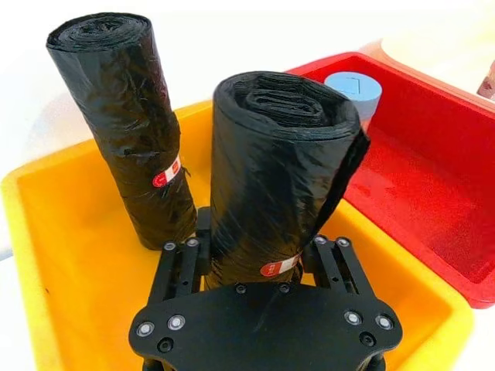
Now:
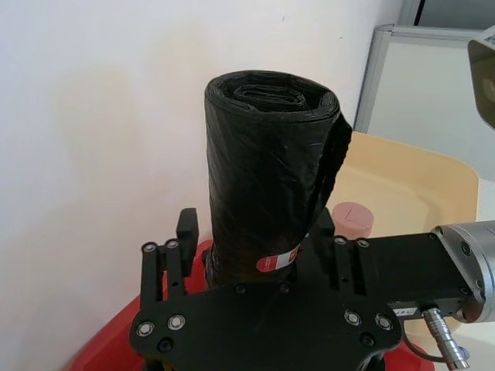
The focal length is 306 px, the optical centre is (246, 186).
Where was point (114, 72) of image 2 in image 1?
out of view
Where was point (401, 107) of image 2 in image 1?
out of view
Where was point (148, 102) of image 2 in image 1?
out of view
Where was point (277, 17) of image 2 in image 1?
out of view
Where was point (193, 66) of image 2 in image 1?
out of view
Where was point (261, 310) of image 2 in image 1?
on the gripper
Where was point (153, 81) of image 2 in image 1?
out of view
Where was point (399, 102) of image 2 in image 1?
out of view
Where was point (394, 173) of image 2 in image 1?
out of view
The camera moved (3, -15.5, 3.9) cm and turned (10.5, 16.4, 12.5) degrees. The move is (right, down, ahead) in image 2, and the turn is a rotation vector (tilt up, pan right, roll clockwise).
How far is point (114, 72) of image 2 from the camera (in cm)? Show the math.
In image 1: out of view, so can't triangulate
Depth ≈ 19.1 cm
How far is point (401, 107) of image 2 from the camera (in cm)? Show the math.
In image 1: out of view, so can't triangulate
Depth ≈ 72.6 cm
